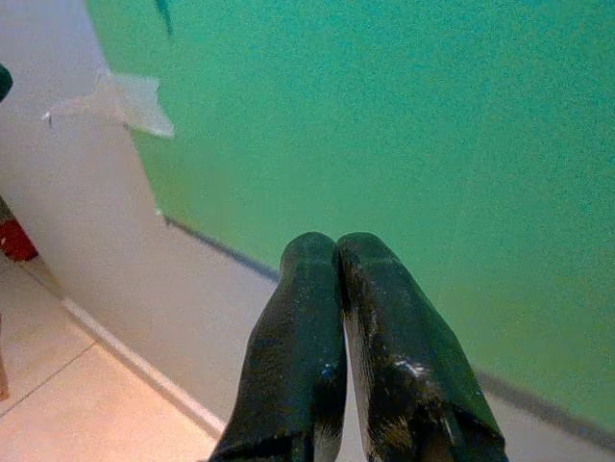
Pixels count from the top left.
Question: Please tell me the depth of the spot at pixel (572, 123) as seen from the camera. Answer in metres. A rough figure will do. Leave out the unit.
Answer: 0.15

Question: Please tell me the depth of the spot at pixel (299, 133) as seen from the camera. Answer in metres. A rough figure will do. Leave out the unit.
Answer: 0.23

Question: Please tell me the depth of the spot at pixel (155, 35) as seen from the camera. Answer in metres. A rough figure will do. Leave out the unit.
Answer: 0.26

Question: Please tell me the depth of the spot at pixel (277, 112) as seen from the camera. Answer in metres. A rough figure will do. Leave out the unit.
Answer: 0.23

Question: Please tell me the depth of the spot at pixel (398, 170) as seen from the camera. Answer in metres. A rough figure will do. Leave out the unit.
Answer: 0.20

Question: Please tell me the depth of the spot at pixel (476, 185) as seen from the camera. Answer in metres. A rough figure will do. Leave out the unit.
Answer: 0.18

